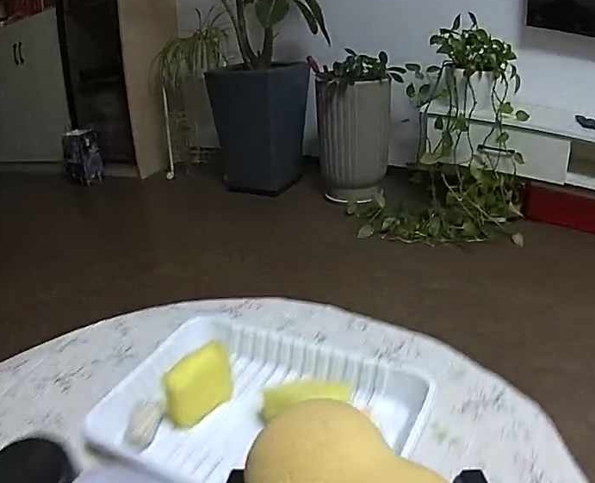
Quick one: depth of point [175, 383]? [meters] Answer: 0.437 meters
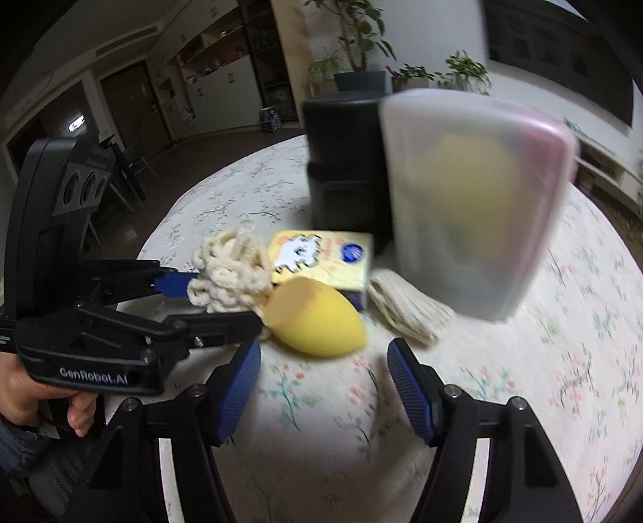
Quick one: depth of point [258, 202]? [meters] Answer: 0.272 meters
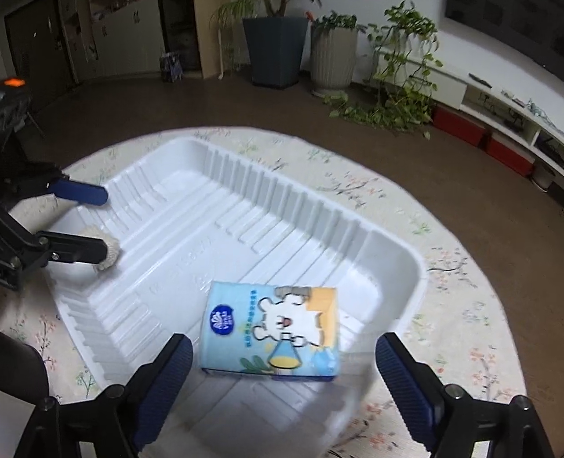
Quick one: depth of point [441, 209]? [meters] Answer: 0.935 meters
